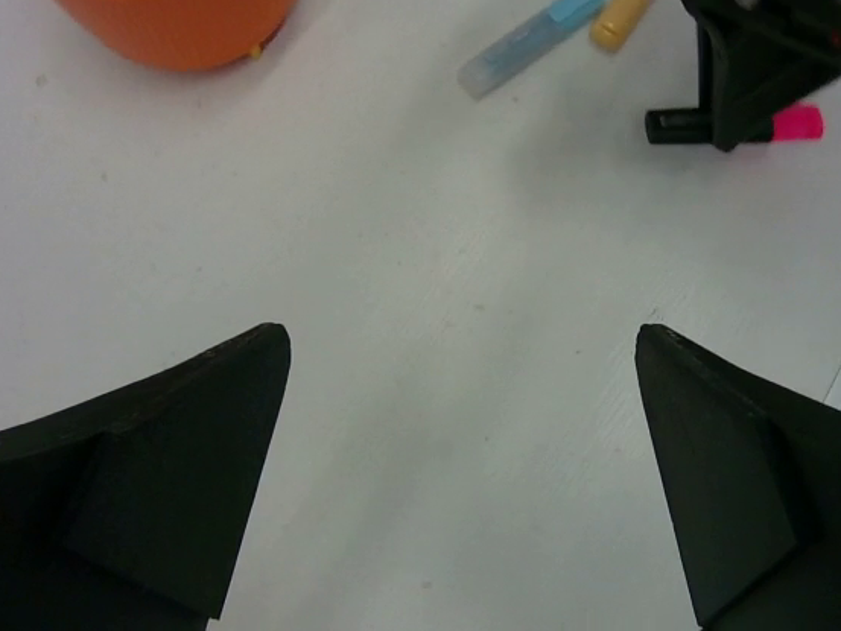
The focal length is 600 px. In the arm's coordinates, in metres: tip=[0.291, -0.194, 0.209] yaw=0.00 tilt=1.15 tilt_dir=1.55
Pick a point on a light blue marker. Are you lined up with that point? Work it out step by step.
Light blue marker: pixel (572, 11)
Going straight down, the gripper lands at: (458, 396)
Error right in the picture ≈ 0.075 m
Error up in the picture ≈ 0.254 m
Picture right, in the arm's axes = (cos(yaw), sin(yaw)) = (cos(0.00), sin(0.00)) = (1.000, 0.000)
Picture up, in the arm's axes = (-sin(yaw), cos(yaw)) = (0.000, 1.000)
Move = error right × picture right + error up × picture up = 0.075 × (1.000, 0.000) + 0.254 × (0.000, 1.000) = (0.075, 0.254) m
Goal = tip + move = (0.291, -0.194) + (0.075, 0.254) = (0.366, 0.060) m
Distance to move = √(0.075² + 0.254²) = 0.265 m
Lined up (within 0.02 m)? 0.265 ≥ 0.02, so no
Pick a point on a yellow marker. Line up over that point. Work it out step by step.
Yellow marker: pixel (616, 23)
Going straight down, the gripper lands at: (458, 396)
Error right in the picture ≈ 0.105 m
Error up in the picture ≈ 0.246 m
Picture right, in the arm's axes = (cos(yaw), sin(yaw)) = (cos(0.00), sin(0.00)) = (1.000, 0.000)
Picture up, in the arm's axes = (-sin(yaw), cos(yaw)) = (0.000, 1.000)
Move = error right × picture right + error up × picture up = 0.105 × (1.000, 0.000) + 0.246 × (0.000, 1.000) = (0.105, 0.246) m
Goal = tip + move = (0.291, -0.194) + (0.105, 0.246) = (0.396, 0.052) m
Distance to move = √(0.105² + 0.246²) = 0.267 m
Lined up already (within 0.02 m)? 0.267 ≥ 0.02, so no
